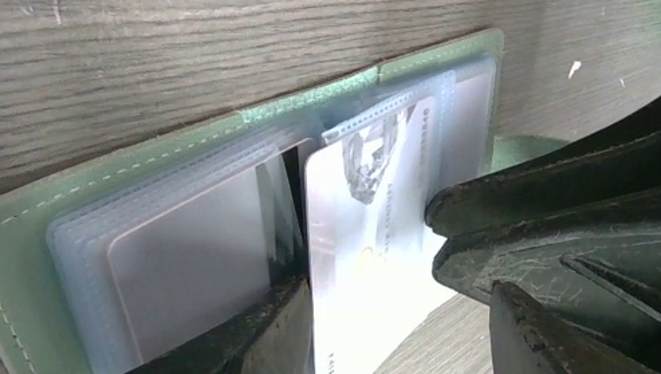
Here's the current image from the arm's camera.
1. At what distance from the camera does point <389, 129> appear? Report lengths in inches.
6.2in.
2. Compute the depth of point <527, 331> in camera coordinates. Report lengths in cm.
9.7cm.
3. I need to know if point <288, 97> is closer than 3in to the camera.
No.
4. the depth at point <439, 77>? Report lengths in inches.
6.6in.
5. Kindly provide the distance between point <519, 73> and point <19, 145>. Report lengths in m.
0.166m.
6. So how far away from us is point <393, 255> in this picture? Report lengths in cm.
17.9cm.
